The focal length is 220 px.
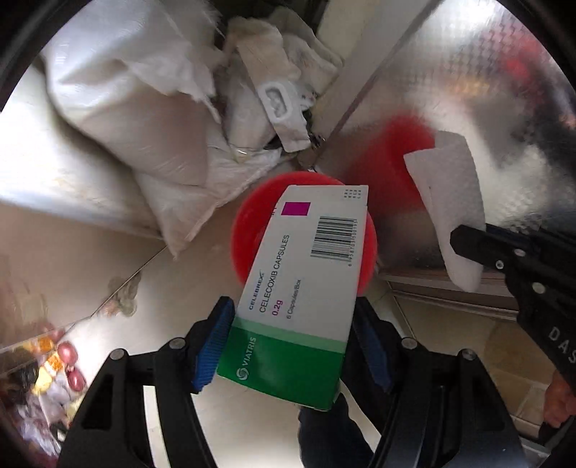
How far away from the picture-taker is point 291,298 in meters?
0.10

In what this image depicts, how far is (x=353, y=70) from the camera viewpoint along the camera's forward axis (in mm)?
197

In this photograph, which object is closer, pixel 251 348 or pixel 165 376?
pixel 165 376

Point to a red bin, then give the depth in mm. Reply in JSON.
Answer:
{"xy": [251, 230], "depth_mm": 309}

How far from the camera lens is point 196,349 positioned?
7.0 centimetres

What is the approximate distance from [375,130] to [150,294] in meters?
0.60

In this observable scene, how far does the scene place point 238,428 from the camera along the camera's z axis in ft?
1.58

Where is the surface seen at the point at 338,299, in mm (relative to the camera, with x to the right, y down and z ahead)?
(22, 26, 97)

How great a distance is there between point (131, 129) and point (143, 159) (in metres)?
0.08

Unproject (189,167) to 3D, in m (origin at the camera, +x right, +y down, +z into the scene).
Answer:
(-0.166, -0.120, 0.319)

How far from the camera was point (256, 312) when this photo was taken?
0.10 m

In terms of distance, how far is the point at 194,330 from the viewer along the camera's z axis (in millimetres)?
81

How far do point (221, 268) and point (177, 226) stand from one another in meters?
0.18

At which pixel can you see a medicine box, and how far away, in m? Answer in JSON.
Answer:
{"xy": [298, 287], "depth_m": 0.103}

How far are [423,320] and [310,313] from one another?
0.50 metres

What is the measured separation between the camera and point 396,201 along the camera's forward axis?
0.32 meters

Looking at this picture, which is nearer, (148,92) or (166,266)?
(148,92)

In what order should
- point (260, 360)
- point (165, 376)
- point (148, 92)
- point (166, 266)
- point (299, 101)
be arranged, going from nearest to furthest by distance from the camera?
point (165, 376) < point (260, 360) < point (148, 92) < point (299, 101) < point (166, 266)

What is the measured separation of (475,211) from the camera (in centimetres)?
8.4
